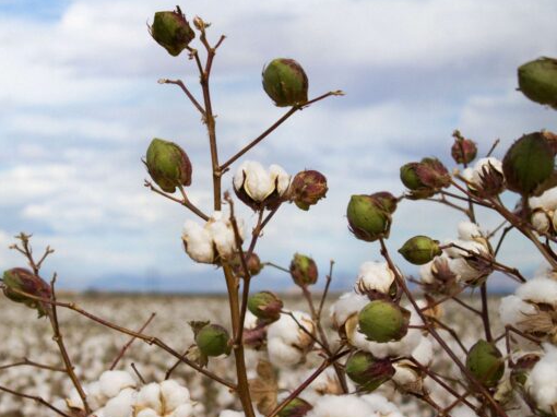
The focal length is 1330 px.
the green cotton bud seen at (528, 163) z-depth: 874 mm
sensor-to-point (180, 174) distance: 946 mm
straight-line distance point (154, 410) to the green cotton bud seen at (528, 163): 305 mm
Euclidean distance point (227, 226) to point (555, 400): 239 mm
depth at point (154, 410): 936 mm
point (555, 400) depth: 841 mm
